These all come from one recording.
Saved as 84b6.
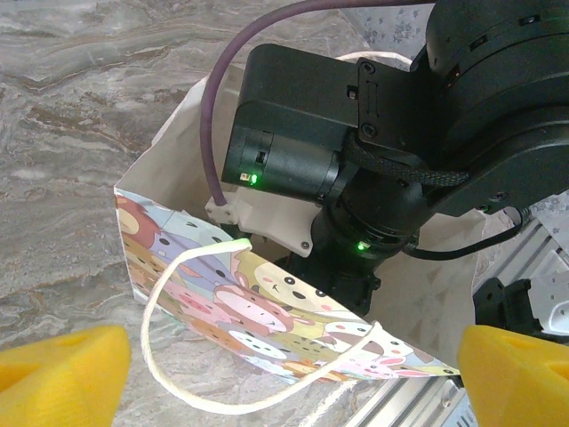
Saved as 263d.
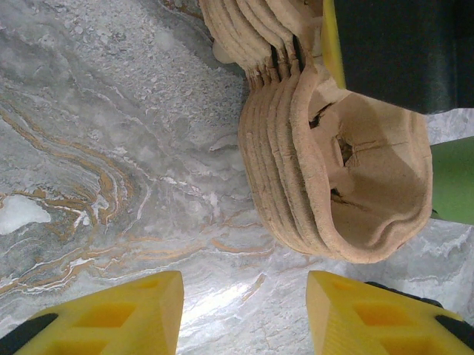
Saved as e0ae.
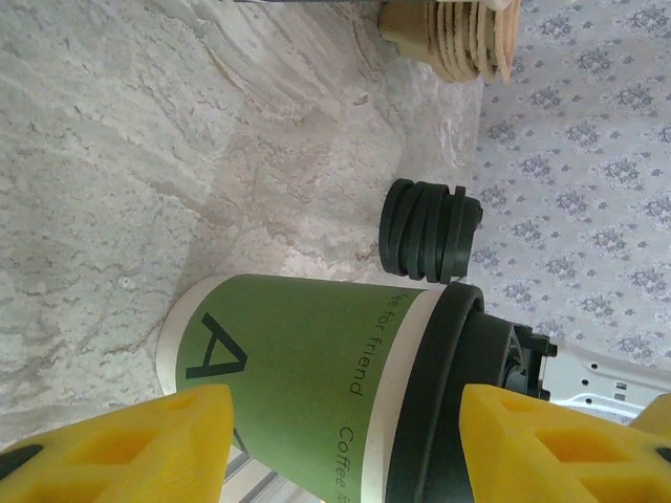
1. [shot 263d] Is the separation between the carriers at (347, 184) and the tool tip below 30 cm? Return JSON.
{"value": true}
